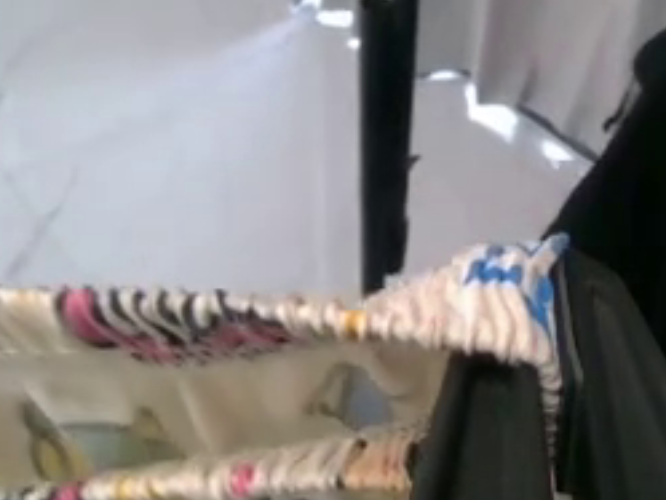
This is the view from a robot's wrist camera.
Q1. What's the camera's distance to point x=86, y=177 (meters)?
A1. 1.68

Q2. Camera-wise, point x=485, y=52 or point x=584, y=6, which is closer?
A2. point x=584, y=6

Q3. Report the depth value at point x=92, y=196. I need it in meters.
A3. 1.65

Q4. Which object has the greater depth, point x=180, y=92 or point x=627, y=14?
A4. point x=180, y=92

Q5. What is the true 3D distance from point x=584, y=6 to point x=485, y=52 (meters)?
A5. 0.27

Q6. I need to know: is point x=517, y=52 over 1 m from the camera? Yes or no?
A6. yes

